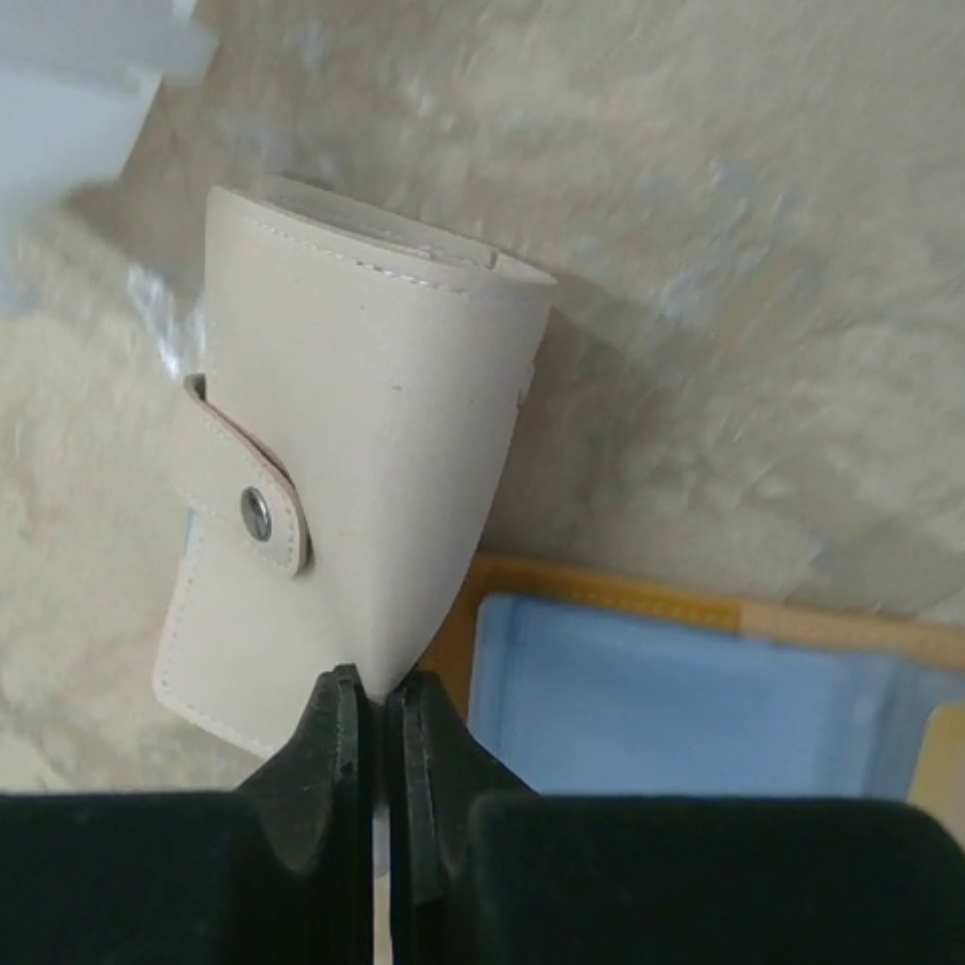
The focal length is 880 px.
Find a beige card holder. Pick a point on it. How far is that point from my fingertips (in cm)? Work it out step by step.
Where the fingertips would meet: at (386, 649), depth ~ 14.8 cm
Beige card holder: at (378, 320), depth ~ 12.0 cm
Ahead = object depth - fingertip depth = 12.0 - 14.8 = -2.8 cm
Right of the fingertips ~ -0.1 cm
Down from the fingertips ~ -5.0 cm
Straight-line distance = sqrt(ahead**2 + right**2 + down**2) = sqrt((-2.8)**2 + (-0.1)**2 + (-5.0)**2) = 5.7 cm
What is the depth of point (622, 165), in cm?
14.8
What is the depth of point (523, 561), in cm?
17.1
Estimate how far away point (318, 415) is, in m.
0.133
